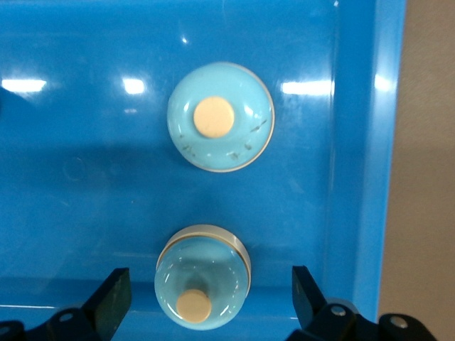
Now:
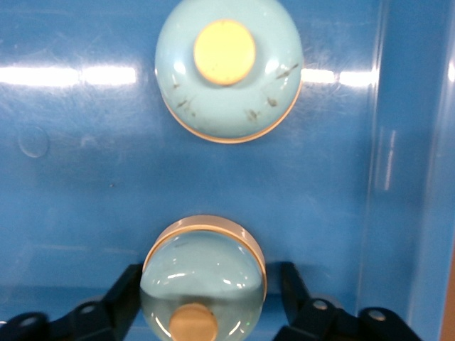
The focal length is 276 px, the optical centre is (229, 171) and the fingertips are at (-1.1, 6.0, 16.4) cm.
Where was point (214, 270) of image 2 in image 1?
[210, 266]
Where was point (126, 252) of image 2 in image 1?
[143, 253]
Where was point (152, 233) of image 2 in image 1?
[164, 238]
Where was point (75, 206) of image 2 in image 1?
[104, 217]
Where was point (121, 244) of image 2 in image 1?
[140, 246]
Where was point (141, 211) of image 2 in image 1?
[155, 221]
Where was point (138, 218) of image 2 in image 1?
[152, 226]
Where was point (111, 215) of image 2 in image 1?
[132, 224]
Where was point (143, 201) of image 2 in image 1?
[157, 213]
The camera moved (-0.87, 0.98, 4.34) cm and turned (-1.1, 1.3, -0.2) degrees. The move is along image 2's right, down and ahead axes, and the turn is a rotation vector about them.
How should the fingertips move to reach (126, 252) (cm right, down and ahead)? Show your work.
In image 1: (143, 253)
Lens distortion: small, but the shift is too small to rely on once the turn is undone
Depth ≈ 15.1 cm
Right of the camera = (x - centre x) · depth / focal length = (126 - 229) · 15.1 / 276 = -5.6 cm
Down from the camera = (y - centre y) · depth / focal length = (252 - 171) · 15.1 / 276 = 4.4 cm
From the fingertips = (right, down, depth) - fingertips = (-5.6, 4.4, 15.1) - (-1.1, 6.0, 16.4) = (-4.5, -1.6, -1.3) cm
Would the fingertips close on that exact spot? maybe
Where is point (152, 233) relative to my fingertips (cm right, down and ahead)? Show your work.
In image 1: (164, 238)
Lens distortion: small
With the camera's turn undone = (164, 238) rotated by (1.1, -1.3, 0.2) degrees = (157, 233)
Shift in x = 157 - 152 = 5 px, too small to triangulate
Depth ≈ 14.8 cm
Right of the camera = (x - centre x) · depth / focal length = (152 - 229) · 14.8 / 276 = -4.1 cm
Down from the camera = (y - centre y) · depth / focal length = (233 - 171) · 14.8 / 276 = 3.3 cm
From the fingertips = (right, down, depth) - fingertips = (-4.1, 3.3, 14.8) - (-1.1, 6.0, 16.4) = (-3.0, -2.7, -1.6) cm
Would the fingertips close on that exact spot? no
